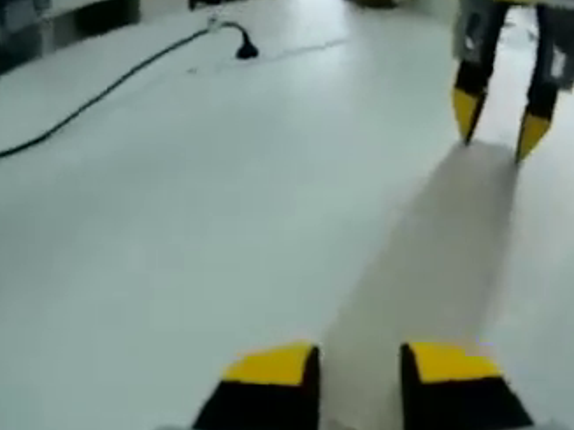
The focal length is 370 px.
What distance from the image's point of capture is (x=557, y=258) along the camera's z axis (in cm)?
19.9

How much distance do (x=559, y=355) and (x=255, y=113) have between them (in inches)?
13.65

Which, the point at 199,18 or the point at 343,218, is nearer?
the point at 343,218

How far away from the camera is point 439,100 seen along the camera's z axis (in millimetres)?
390

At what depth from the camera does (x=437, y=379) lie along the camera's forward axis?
86 mm

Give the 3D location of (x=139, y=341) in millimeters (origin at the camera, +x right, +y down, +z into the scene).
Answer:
(-85, 70, 186)

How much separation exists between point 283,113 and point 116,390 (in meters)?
0.302

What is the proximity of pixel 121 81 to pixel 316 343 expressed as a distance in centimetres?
41.2

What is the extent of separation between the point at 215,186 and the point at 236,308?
11.5cm

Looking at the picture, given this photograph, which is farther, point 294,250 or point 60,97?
point 60,97

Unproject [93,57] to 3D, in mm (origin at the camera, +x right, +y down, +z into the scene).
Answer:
(-432, -316, 659)

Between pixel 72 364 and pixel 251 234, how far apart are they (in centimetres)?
14.6

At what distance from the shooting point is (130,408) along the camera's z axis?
0.156 meters

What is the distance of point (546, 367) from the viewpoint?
0.147 meters

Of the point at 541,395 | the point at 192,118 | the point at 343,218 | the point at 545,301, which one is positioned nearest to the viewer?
the point at 541,395

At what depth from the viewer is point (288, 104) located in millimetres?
391

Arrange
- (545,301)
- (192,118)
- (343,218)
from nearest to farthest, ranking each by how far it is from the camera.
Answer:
(545,301)
(343,218)
(192,118)

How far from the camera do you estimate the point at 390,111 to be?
0.370 m

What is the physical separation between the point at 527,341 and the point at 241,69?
1.565ft

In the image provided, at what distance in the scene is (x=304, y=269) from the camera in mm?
219

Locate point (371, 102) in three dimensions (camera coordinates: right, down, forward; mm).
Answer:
(92, -125, 389)

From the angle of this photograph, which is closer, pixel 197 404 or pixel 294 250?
pixel 197 404

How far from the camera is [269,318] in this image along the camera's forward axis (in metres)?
0.195
